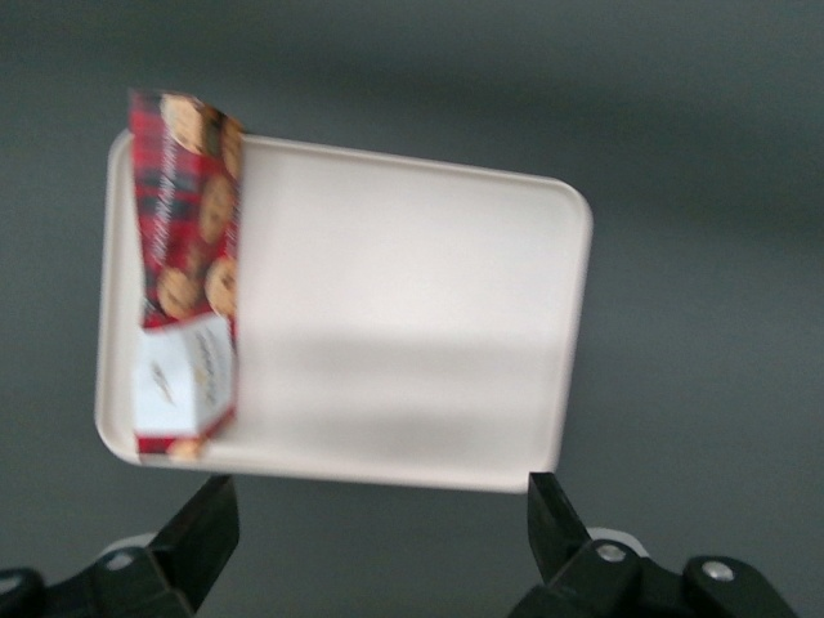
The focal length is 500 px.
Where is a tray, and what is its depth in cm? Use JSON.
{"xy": [410, 289], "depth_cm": 40.5}
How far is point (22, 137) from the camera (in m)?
0.38
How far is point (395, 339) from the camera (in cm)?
40.8
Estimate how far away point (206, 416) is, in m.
0.36
